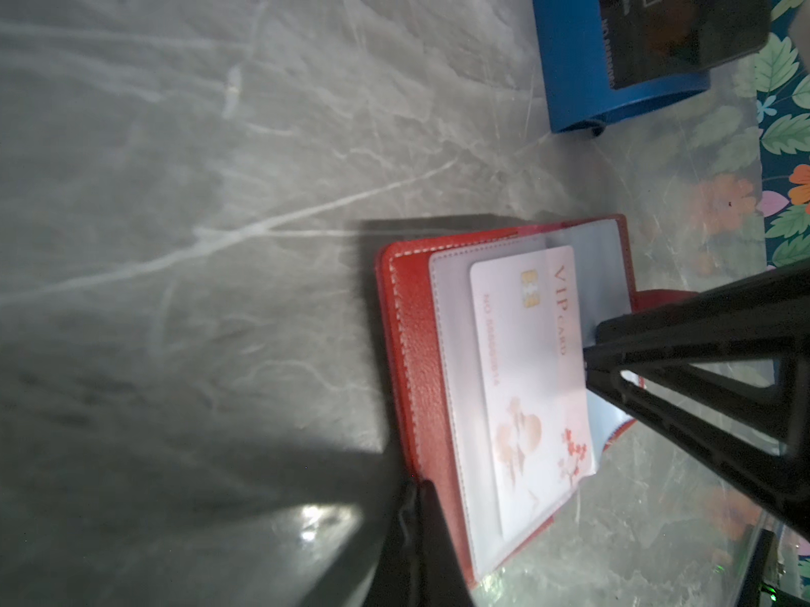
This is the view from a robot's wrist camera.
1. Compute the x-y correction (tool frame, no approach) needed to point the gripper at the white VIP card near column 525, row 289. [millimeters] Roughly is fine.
right by 34 mm / up by 40 mm
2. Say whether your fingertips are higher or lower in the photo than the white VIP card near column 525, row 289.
lower
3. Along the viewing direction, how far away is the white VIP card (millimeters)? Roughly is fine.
115 mm
